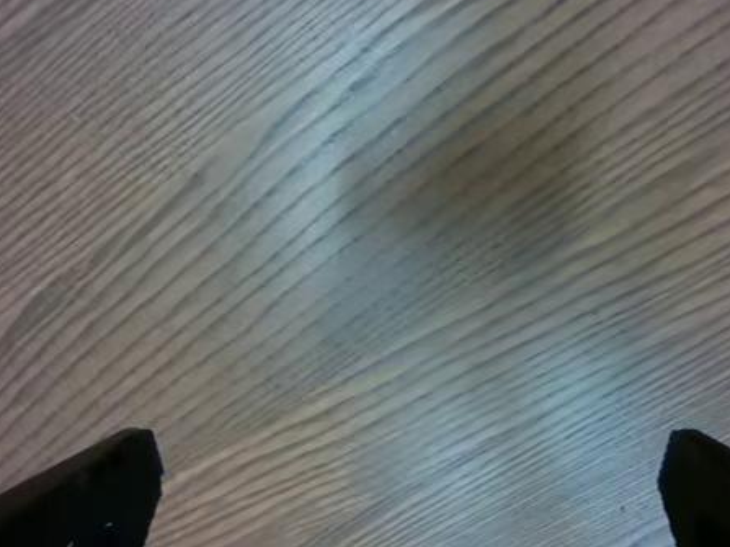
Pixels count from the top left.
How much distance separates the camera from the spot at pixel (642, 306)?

24.1 centimetres

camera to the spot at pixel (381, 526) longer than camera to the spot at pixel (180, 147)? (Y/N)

Y

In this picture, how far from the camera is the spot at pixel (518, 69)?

21.6 centimetres

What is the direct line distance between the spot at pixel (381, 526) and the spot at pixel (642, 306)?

18.3 centimetres

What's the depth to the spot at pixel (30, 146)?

25.2 centimetres

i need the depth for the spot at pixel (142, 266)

26.4 centimetres

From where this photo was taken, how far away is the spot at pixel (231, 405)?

28.3 centimetres

